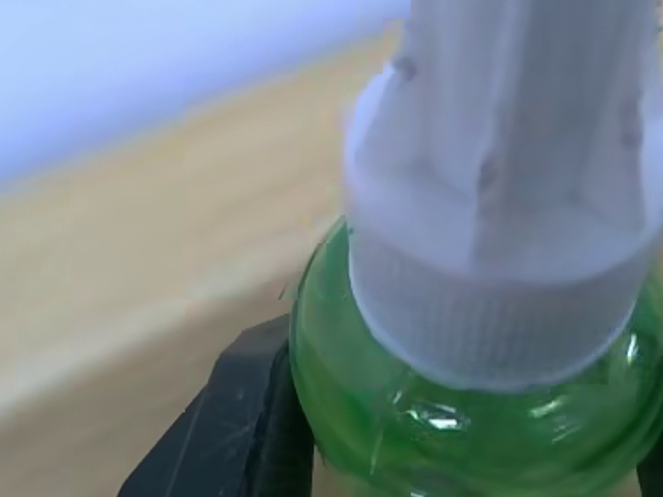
Prompt: I'm trying to tell which is farther from the camera, the point at (x=535, y=489) or the point at (x=304, y=32).
Response: the point at (x=304, y=32)

Prompt: What's the distance between the point at (x=304, y=32) and the point at (x=409, y=337)?
Response: about 15.3 cm

Prompt: Range to the point at (x=328, y=450)?
Response: about 7.3 cm

Prompt: Find the depth of the point at (x=621, y=238).
Response: about 5.4 cm

Prompt: Let me know the depth of the point at (x=409, y=337).
Response: about 6.2 cm

